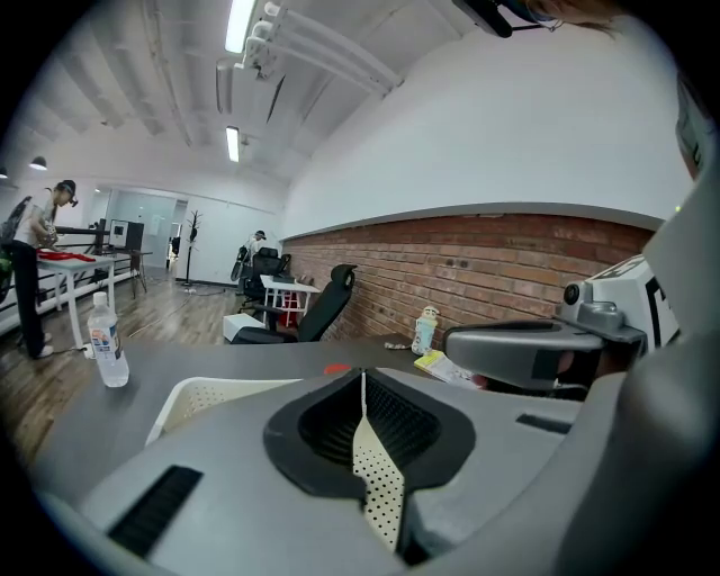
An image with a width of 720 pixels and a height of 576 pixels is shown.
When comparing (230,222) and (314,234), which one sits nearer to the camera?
(314,234)

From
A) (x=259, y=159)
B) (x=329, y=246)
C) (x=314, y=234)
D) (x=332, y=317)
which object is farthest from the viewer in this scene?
(x=259, y=159)

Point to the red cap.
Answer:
[338,368]

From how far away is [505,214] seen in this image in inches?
21.88

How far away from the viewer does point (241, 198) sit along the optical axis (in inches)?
135.30

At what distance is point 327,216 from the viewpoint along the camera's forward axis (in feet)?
5.371

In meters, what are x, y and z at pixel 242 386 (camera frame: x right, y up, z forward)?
(-0.166, -0.140, 0.189)

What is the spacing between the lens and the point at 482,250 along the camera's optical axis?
2.118ft

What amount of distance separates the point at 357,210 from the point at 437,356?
1090 millimetres

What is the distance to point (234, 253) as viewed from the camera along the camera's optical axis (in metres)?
3.600

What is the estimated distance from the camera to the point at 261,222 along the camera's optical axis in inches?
151.72

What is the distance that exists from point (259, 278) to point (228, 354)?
252.2cm

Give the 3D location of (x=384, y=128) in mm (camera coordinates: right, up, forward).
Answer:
(179, 1252, 1059)

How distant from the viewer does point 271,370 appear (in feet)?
1.369

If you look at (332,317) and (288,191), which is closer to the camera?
(332,317)

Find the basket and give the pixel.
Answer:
(192, 393)

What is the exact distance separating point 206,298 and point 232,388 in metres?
3.650

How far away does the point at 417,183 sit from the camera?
789mm

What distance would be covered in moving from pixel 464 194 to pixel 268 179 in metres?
4.871
